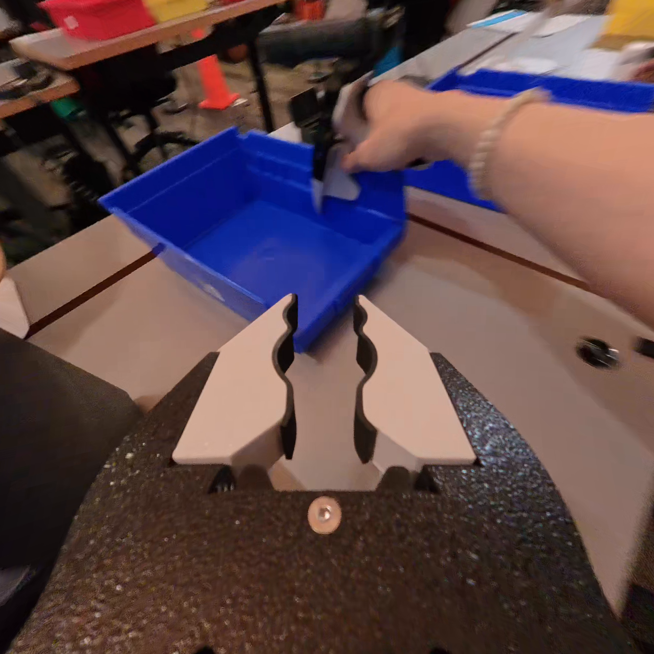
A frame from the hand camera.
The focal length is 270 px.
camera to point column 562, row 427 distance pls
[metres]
Approximately 0.234 metres

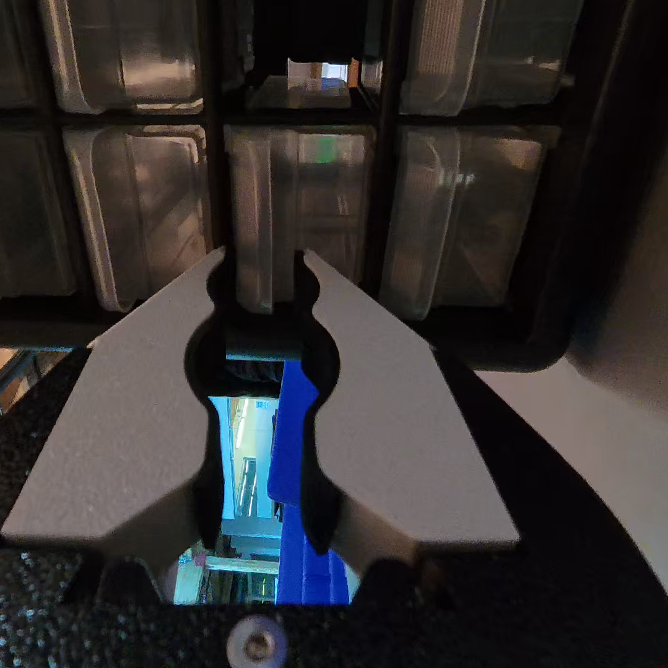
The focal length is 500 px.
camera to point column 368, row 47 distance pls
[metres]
Approximately 0.143 metres

